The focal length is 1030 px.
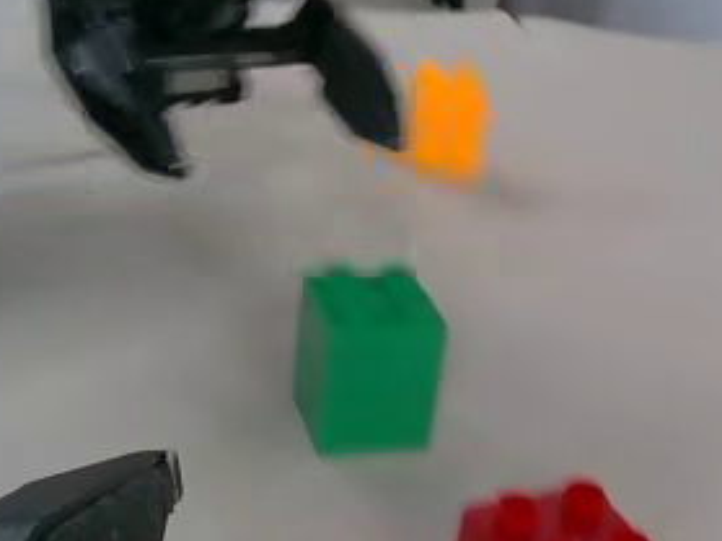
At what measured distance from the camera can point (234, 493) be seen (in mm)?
255

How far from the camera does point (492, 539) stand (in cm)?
19.3

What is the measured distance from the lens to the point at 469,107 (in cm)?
45.3

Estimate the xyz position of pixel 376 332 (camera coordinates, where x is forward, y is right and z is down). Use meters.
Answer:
(0.261, 0.005, 0.016)

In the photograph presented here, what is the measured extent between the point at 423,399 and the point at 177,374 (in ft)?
0.244

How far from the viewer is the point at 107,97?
0.340 metres

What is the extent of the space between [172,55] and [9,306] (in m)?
0.096

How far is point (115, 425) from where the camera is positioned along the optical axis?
276 millimetres

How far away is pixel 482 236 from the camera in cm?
40.7

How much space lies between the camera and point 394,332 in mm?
263

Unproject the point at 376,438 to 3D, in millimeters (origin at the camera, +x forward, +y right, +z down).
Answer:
(275, 5, 45)

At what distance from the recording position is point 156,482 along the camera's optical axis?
97mm

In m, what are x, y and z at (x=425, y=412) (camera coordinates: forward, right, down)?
(0.275, 0.018, 0.038)

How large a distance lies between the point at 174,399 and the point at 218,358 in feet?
0.078

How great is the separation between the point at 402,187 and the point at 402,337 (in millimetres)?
188

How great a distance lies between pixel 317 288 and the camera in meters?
0.276
